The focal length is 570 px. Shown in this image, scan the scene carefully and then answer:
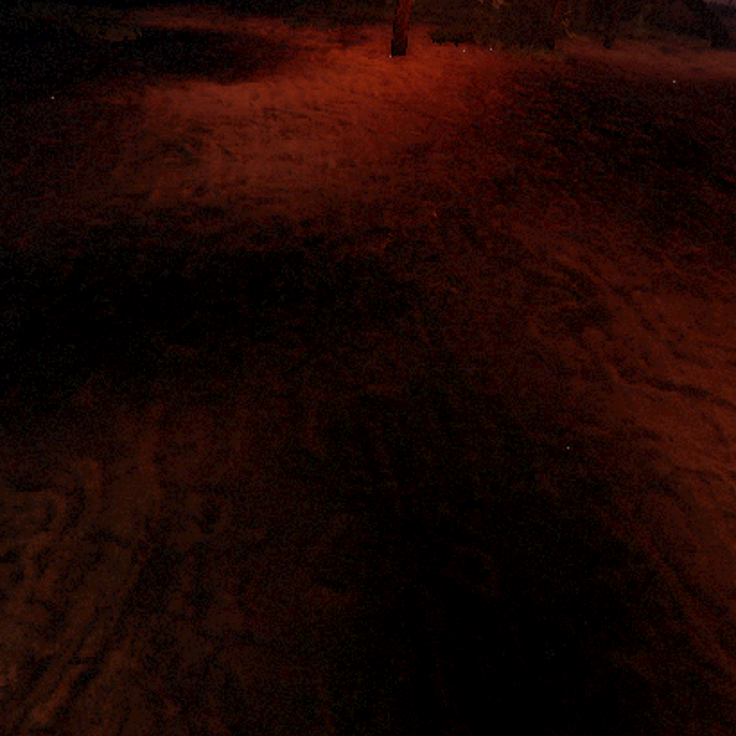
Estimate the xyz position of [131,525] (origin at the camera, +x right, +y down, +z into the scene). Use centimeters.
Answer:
(-81, 53, 214)

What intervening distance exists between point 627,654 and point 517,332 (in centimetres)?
162

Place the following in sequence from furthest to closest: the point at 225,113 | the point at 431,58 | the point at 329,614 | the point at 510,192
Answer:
the point at 431,58 > the point at 225,113 > the point at 510,192 > the point at 329,614

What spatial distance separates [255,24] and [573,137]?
5062 millimetres

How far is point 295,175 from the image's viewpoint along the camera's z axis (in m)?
4.33

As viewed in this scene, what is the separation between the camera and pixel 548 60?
7.91m

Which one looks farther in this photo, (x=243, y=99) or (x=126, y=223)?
(x=243, y=99)

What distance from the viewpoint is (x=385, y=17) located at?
901 centimetres

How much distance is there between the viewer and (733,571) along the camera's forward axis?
7.10 ft

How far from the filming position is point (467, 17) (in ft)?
32.0

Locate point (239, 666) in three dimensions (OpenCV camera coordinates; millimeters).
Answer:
(-374, 872, 1861)

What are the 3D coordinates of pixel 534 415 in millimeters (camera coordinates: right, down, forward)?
(780, 209, 2685)

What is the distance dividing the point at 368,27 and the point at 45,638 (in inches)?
354

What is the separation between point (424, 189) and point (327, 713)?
3.54 m

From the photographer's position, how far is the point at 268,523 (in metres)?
2.20

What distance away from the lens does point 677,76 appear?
7985mm

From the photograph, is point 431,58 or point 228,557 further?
point 431,58

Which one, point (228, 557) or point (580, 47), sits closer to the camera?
point (228, 557)

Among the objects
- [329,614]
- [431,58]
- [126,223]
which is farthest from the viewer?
[431,58]

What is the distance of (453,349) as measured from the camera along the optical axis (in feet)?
9.74

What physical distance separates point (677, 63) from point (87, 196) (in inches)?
366

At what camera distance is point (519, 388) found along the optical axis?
2.78 meters

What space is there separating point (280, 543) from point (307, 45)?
7.08m
